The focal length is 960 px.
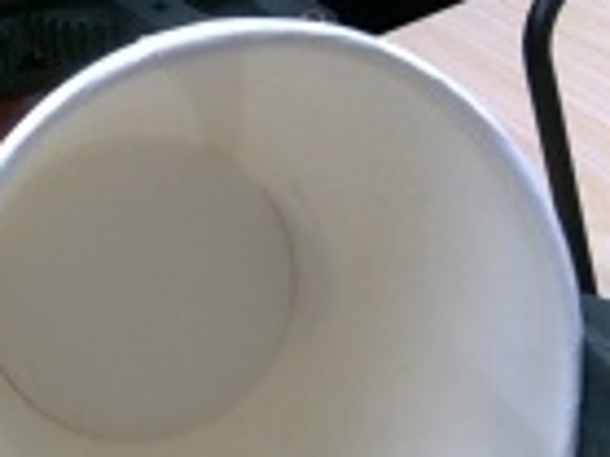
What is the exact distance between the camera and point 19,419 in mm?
135

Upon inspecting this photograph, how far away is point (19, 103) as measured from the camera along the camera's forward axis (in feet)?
0.675

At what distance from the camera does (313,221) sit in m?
0.133

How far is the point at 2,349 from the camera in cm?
14.1

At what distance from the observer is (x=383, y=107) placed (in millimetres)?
92

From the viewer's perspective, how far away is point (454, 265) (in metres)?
0.103

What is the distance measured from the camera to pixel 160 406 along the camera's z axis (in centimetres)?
15.1

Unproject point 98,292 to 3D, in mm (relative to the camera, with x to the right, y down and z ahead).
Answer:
(-31, 10, 141)

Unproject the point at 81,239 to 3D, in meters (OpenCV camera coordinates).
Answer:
(-0.033, 0.002, 0.136)

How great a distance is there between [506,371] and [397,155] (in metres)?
0.024

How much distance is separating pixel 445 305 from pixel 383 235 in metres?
0.013

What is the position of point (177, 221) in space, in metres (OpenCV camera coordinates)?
(-0.019, -0.001, 0.139)

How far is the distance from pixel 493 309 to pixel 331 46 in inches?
1.33

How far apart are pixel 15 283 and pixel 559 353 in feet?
0.261

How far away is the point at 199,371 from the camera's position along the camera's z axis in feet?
0.493

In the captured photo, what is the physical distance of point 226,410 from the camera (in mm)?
153
